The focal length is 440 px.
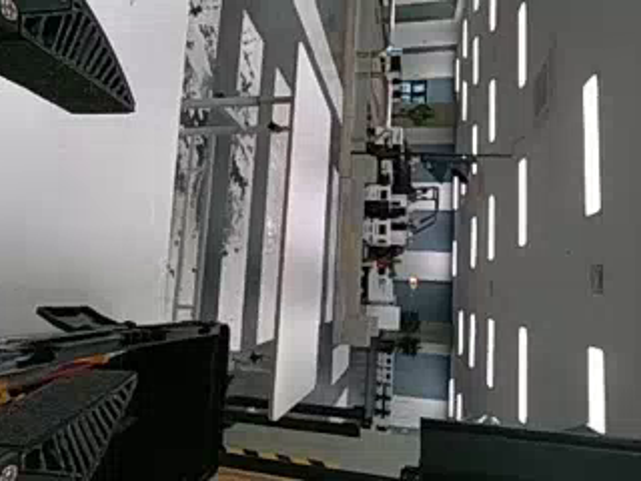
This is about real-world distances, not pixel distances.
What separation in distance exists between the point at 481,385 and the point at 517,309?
285.1cm

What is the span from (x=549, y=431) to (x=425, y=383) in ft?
33.241

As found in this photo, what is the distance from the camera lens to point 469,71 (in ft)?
29.230

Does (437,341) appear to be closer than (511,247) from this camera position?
No

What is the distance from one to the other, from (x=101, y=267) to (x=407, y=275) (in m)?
10.470

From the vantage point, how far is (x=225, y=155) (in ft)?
8.551

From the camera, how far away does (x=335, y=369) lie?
22.286 feet

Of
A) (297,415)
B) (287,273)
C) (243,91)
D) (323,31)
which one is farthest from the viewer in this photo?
(323,31)

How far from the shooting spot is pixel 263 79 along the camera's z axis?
317.0 centimetres

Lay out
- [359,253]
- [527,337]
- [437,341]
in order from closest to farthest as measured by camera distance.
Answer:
[527,337], [359,253], [437,341]

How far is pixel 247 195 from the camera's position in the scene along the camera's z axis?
297.9 cm

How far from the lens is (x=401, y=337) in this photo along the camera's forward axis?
11.059 m

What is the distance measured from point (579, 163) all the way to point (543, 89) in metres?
1.420

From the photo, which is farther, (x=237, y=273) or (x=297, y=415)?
(x=237, y=273)

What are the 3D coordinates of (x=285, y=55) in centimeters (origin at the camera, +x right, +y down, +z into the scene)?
(-30.2, -157.1, 365.9)

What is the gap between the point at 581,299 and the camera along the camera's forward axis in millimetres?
4179

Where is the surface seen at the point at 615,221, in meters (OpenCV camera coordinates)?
(2.386, -0.155, 3.631)

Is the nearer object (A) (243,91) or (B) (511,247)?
(A) (243,91)

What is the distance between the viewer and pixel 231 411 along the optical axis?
2.389 metres

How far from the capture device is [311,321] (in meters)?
1.696

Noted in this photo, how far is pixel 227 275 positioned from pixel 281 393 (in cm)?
147.6

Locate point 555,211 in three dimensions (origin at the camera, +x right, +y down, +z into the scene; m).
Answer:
(2.595, -0.322, 4.937)

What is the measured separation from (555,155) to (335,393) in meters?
4.536
